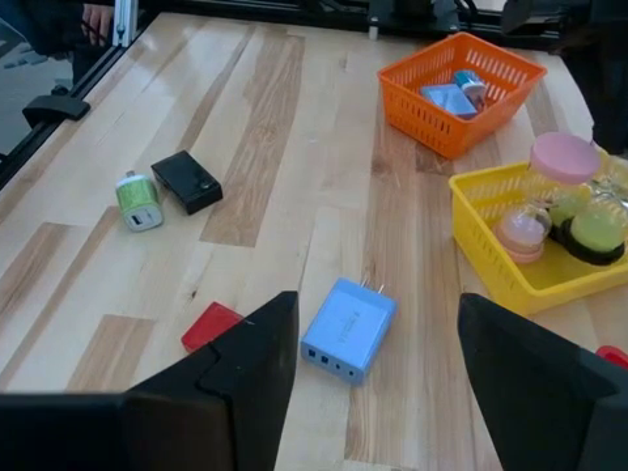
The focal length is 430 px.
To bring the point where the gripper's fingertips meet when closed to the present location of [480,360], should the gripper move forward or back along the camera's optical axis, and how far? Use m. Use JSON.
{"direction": "back", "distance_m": 0.019}

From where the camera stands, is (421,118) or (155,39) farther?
(155,39)

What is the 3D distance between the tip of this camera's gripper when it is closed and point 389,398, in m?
0.18

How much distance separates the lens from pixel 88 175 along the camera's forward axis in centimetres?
39.6

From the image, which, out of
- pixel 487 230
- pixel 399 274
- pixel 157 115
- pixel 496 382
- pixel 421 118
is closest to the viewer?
pixel 496 382

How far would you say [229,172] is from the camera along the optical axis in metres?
0.40

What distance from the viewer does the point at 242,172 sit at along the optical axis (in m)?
0.40

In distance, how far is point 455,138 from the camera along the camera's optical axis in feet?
1.28

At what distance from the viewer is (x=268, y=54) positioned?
1.809ft

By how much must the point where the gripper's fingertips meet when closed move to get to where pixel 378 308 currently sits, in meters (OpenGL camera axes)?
(0.026, -0.029, -0.171)

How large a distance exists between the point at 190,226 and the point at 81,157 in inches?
5.66

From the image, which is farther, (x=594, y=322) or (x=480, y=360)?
(x=594, y=322)

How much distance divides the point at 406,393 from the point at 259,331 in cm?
21.8

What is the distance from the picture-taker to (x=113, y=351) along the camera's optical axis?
287 millimetres

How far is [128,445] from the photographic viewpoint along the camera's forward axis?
37 millimetres

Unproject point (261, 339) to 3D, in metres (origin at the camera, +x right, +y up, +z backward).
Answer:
(-0.009, -0.019, -0.077)

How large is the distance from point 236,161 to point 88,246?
0.484 ft

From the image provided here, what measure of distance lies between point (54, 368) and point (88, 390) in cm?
2.9

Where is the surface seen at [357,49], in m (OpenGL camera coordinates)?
(0.059, 0.250, -0.567)

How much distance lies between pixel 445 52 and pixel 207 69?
0.28 metres

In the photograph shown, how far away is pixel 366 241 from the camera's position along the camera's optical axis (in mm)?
351

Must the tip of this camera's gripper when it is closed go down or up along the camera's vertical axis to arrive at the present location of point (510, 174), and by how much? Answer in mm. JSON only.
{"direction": "up", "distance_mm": 68}

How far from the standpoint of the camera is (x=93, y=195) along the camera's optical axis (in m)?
0.38

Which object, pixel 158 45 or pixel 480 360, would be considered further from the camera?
pixel 158 45

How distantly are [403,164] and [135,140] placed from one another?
0.873 feet

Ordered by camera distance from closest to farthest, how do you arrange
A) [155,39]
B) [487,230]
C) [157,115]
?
[487,230]
[157,115]
[155,39]

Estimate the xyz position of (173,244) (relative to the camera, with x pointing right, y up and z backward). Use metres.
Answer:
(-0.112, -0.007, -0.347)
